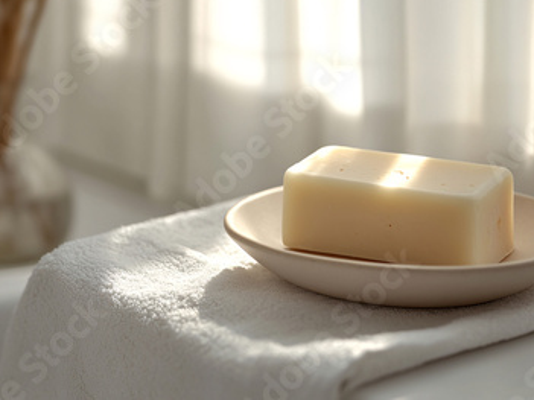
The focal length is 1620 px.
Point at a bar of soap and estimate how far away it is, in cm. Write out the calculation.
Location: (397, 207)
Edge pixels: (285, 198), (510, 216)
Size in the image = √((510 - 285)² + (216 - 198)²) = 226 px
True size ≈ 8.5 cm
Distance = focal length × true size / size in the image = 1620 × 8.5 / 226 = 60.9 cm
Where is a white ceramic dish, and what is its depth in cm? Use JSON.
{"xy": [408, 282], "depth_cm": 58.6}
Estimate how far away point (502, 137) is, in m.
0.728
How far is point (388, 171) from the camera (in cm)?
62.4
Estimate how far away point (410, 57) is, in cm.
76.0
